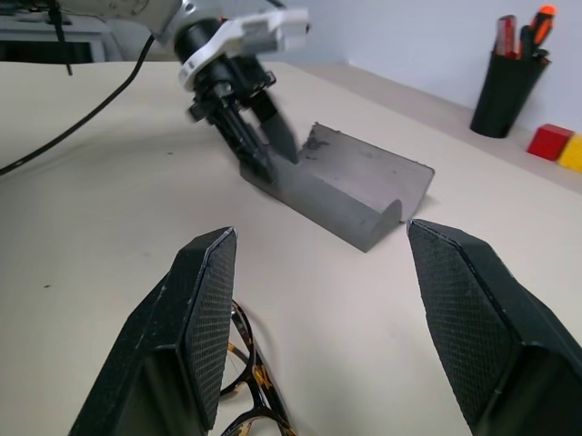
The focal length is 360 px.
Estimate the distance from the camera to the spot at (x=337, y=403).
17.5 cm
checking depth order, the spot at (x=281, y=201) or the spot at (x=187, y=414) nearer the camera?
the spot at (x=187, y=414)
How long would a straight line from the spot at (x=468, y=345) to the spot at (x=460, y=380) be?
0.9 cm
